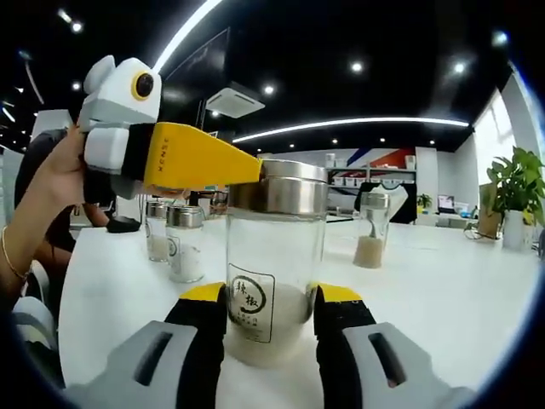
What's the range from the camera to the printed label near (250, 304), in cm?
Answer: 8.3 centimetres
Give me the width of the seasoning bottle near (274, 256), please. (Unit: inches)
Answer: 2.1 inches
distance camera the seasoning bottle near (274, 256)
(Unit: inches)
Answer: 3.2 inches
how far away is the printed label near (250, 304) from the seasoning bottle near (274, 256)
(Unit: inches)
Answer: 1.2 inches
